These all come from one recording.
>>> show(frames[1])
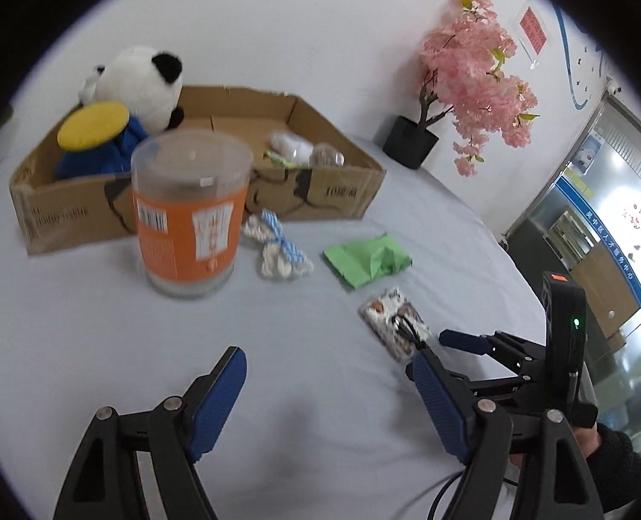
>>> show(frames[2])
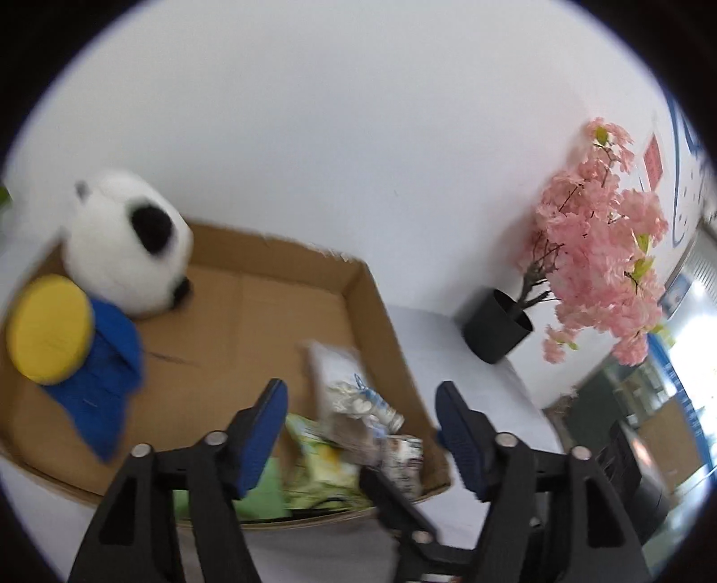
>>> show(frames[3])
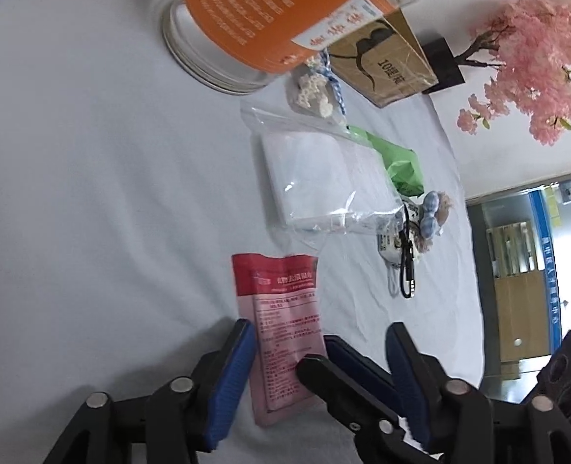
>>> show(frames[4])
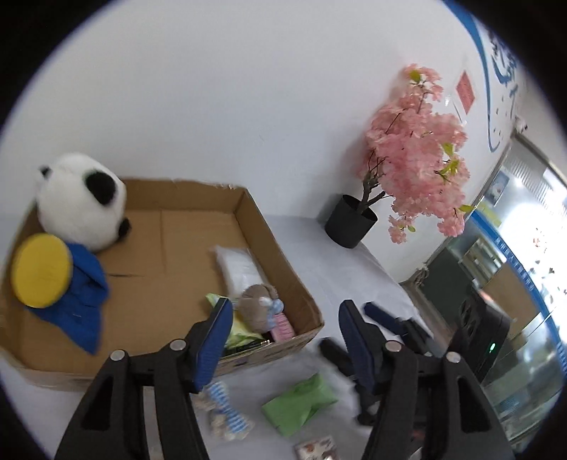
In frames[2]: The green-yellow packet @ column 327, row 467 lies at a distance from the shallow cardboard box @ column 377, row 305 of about 21.9 cm.
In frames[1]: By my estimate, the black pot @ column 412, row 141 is 57.0 cm from the camera.
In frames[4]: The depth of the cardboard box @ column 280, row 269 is 34.4 cm.
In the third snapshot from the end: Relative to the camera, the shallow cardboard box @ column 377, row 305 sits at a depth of 36.7 cm.
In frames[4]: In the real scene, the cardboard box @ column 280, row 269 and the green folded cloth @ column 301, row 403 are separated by 20.4 cm, point to point.
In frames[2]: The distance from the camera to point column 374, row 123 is 28.0 cm.
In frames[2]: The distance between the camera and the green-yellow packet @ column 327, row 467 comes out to 20.3 cm.
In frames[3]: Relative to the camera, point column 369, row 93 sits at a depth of 28.2 cm.
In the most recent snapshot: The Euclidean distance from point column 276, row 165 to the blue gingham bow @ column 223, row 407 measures 44.1 cm.
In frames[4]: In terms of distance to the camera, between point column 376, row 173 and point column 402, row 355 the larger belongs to point column 376, row 173.
